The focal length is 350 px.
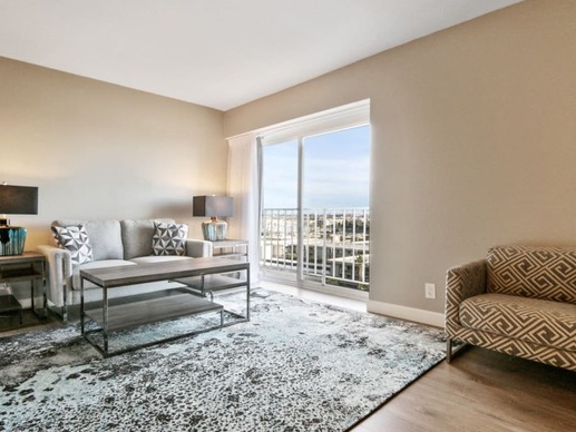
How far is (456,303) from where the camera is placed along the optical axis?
7.54 feet

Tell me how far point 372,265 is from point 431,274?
1.85ft

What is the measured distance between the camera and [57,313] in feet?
10.5

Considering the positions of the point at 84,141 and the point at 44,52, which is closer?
the point at 44,52

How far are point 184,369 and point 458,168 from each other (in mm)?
2575

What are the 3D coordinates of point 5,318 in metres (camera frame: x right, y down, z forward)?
(-2.56, 0.93, 3.02)

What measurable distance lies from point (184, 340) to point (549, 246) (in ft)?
8.84

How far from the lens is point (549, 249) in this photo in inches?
96.7

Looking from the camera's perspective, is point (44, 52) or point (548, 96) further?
point (44, 52)

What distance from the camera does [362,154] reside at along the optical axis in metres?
4.04

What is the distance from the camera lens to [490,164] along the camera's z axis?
280 centimetres

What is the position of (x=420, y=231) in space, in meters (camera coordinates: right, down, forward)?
(1.17, 0.13, 3.20)

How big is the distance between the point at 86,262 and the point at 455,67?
12.4ft

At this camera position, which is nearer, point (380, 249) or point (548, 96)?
point (548, 96)

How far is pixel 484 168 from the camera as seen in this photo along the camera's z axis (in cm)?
284

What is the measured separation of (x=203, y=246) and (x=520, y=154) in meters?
3.09

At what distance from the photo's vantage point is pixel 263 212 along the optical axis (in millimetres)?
5302

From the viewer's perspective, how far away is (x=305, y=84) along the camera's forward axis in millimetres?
4161

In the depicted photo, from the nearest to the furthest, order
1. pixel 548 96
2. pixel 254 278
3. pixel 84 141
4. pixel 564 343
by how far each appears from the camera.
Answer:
pixel 564 343
pixel 548 96
pixel 84 141
pixel 254 278

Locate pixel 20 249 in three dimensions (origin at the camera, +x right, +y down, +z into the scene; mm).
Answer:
(-2440, 309, 3040)

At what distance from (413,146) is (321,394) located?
2301 millimetres

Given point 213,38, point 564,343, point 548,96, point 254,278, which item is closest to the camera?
point 564,343

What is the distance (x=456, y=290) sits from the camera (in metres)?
2.30
